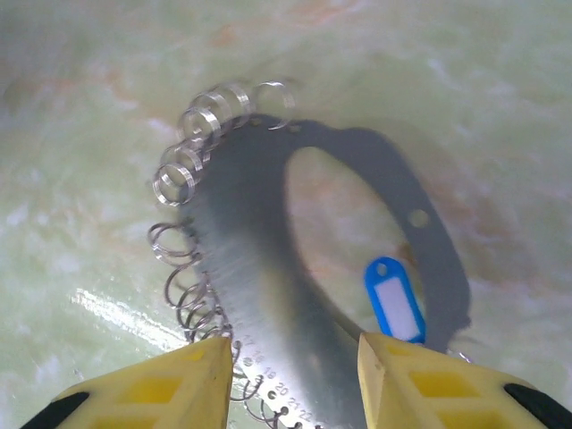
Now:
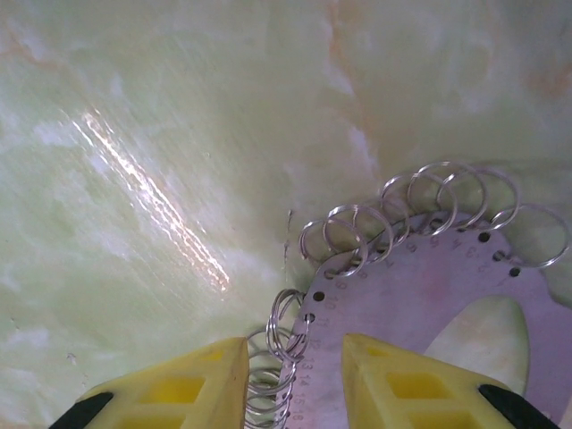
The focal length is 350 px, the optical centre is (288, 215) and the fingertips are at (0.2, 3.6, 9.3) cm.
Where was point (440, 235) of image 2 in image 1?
[229, 138]
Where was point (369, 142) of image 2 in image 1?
[161, 120]
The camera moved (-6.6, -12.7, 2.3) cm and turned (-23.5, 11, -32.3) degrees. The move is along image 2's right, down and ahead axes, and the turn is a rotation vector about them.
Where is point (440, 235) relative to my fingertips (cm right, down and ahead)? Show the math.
In image 1: (229, 138)
Lens distortion: small
With the camera's turn undone = (229, 138) rotated by (23.5, -11, 32.3) degrees = (251, -88)
Shift in y = -88 - 235 = -323 px
Pixels from centre = -88 - 215 = -303 px
Depth = (focal length · move down - pixels from centre · move ahead) / shift = (350 · (-12.7) - (-303) · 2.3) / (-323) = (-4445 - (-696.9)) / (-323) = -3748.1 / (-323) = 11.6 cm
Right of the camera = (x - centre x) · depth / focal length = (440 - 288) · 11.6 / 350 = 5.0 cm
Down from the camera = (y - centre y) · depth / focal length = (235 - 215) · 11.6 / 350 = 0.7 cm
From the fingertips = (right, down, depth) - fingertips = (5.0, 0.7, 11.6) - (0.2, 3.6, 9.3) = (4.8, -2.9, 2.3) cm
Is that point where the fingertips would close? no
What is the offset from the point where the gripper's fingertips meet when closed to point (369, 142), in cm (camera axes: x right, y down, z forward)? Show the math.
In image 1: (161, 120)
Lens distortion: small
With the camera's turn undone = (161, 120) rotated by (23.5, -11, 32.3) degrees = (182, -184)
Shift in y = -184 - 142 = -326 px
Pixels from centre = -184 - 215 = -399 px
Depth = (focal length · move down - pixels from centre · move ahead) / shift = (350 · (-12.7) - (-399) · 2.3) / (-326) = (-4445 - (-917.7)) / (-326) = -3527.3 / (-326) = 10.8 cm
Right of the camera = (x - centre x) · depth / focal length = (369 - 288) · 10.8 / 350 = 2.5 cm
Down from the camera = (y - centre y) · depth / focal length = (142 - 215) · 10.8 / 350 = -2.3 cm
From the fingertips = (right, down, depth) - fingertips = (2.5, -2.3, 10.8) - (0.2, 3.6, 9.3) = (2.3, -5.9, 1.5) cm
Is that point where the fingertips would close? no
